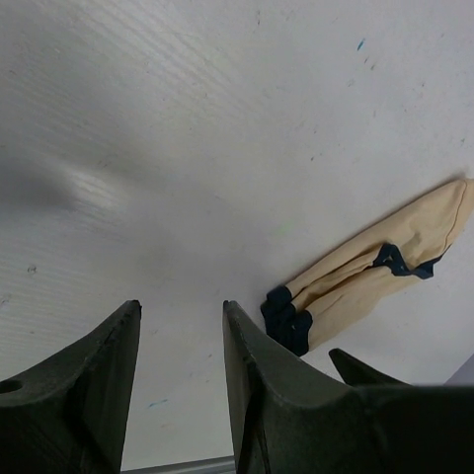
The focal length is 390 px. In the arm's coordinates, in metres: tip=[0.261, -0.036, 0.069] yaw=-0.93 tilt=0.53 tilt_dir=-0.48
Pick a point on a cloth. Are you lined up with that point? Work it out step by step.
Cloth: pixel (393, 256)
Going straight down, the gripper lands at: (130, 227)
Gap right in the picture ≈ 0.198 m
Gap up in the picture ≈ -0.074 m
Picture right, in the arm's axes = (cos(yaw), sin(yaw)) = (cos(-0.93), sin(-0.93)) = (0.598, -0.802)
Picture up, in the arm's axes = (-sin(yaw), cos(yaw)) = (0.802, 0.598)
Move = gap right · picture right + gap up · picture up = 0.198 · (0.598, -0.802) + (-0.074) · (0.802, 0.598) = (0.059, -0.203) m
Goal = tip + move = (0.261, -0.036) + (0.059, -0.203) = (0.320, -0.239) m
Distance to move = √(0.059² + (-0.203)²) = 0.211 m
Lined up (within 0.02 m)? 0.211 ≥ 0.02, so no
